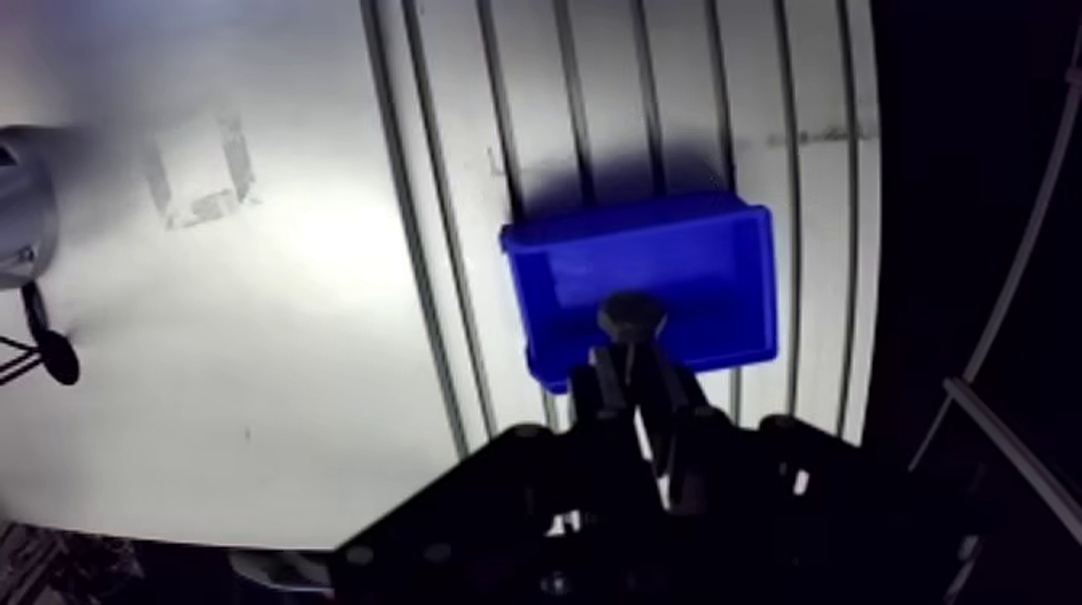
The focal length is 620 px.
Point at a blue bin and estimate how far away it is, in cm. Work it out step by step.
Location: (678, 248)
Edge pixels: (521, 309), (774, 269)
Apparent size = sqrt((774 - 521)**2 + (309 - 269)**2) = 256 px
True size ~ 16.9 cm
Depth = focal length * true size / apparent size = 620 * 16.9 / 256 = 40.9 cm
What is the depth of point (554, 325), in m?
0.447
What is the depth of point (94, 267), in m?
0.454
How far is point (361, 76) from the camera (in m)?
0.384
